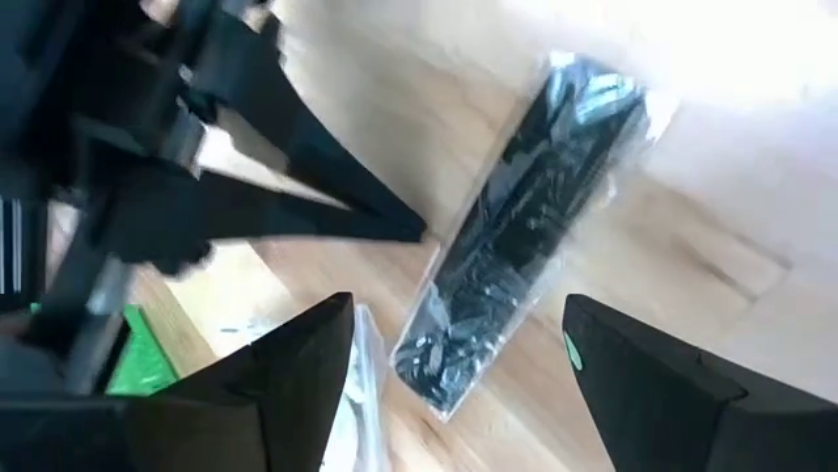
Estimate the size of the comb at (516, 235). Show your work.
True span ≈ 13.1 cm
Opposite edges: (421, 397), (613, 72)
Span in the image = √((613 − 421)² + (397 − 72)²) = 377 px
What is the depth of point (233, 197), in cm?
13.2
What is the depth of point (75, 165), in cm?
11.6
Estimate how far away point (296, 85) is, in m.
0.186
